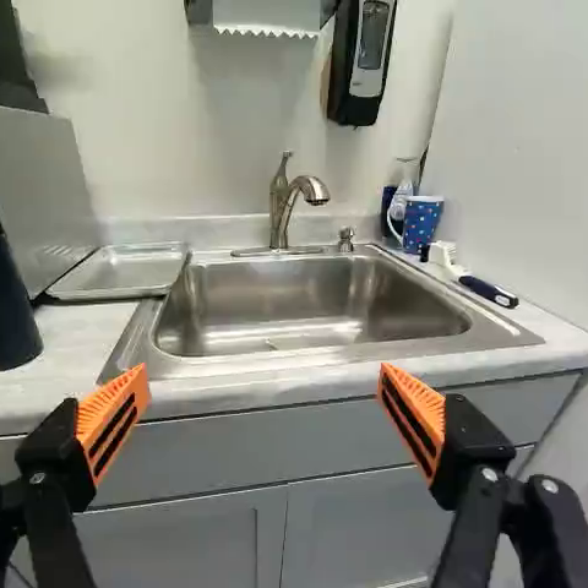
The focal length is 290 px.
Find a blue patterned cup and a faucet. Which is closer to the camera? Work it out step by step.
Blue patterned cup: at (425, 208), depth ≈ 74.7 cm
Faucet: at (311, 186), depth ≈ 56.8 cm
Comparison: 56.8 < 74.7
Closer: faucet
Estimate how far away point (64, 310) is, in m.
0.531
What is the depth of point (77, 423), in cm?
12.5
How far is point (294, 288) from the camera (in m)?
0.816
